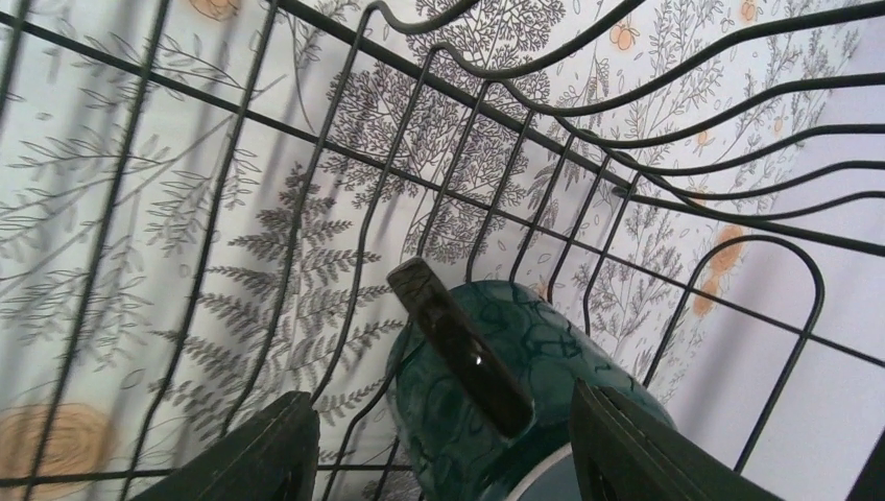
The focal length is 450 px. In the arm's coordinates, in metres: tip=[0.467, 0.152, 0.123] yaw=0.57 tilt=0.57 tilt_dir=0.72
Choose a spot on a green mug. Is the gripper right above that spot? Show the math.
Green mug: at (489, 359)
Where the gripper would land: (311, 256)
Error right in the image ≈ 0.023 m
Error up in the image ≈ -0.007 m
Image right, in the arm's axes = (cos(yaw), sin(yaw)) = (cos(0.57), sin(0.57)) = (0.842, 0.540)
Image up, in the arm's axes = (-sin(yaw), cos(yaw)) = (-0.540, 0.842)
Move = error right × image right + error up × image up = 0.023 × (0.842, 0.540) + (-0.007) × (-0.540, 0.842) = (0.023, 0.007) m
Goal = tip + move = (0.467, 0.152) + (0.023, 0.007) = (0.490, 0.159) m
Distance to move = √(0.023² + 0.007²) = 0.024 m
Lined up (within 0.02 m)? 0.024 ≥ 0.02, so no
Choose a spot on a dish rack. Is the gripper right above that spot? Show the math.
Dish rack: at (425, 77)
Where the gripper would land: (311, 256)
Error right in the image ≈ 0.045 m
Error up in the image ≈ 0.068 m
Image right, in the arm's axes = (cos(yaw), sin(yaw)) = (cos(0.57), sin(0.57)) = (0.842, 0.540)
Image up, in the arm's axes = (-sin(yaw), cos(yaw)) = (-0.540, 0.842)
Move = error right × image right + error up × image up = 0.045 × (0.842, 0.540) + 0.068 × (-0.540, 0.842) = (0.001, 0.082) m
Goal = tip + move = (0.467, 0.152) + (0.001, 0.082) = (0.468, 0.234) m
Distance to move = √(0.001² + 0.082²) = 0.082 m
Lined up (within 0.02 m)? 0.082 ≥ 0.02, so no
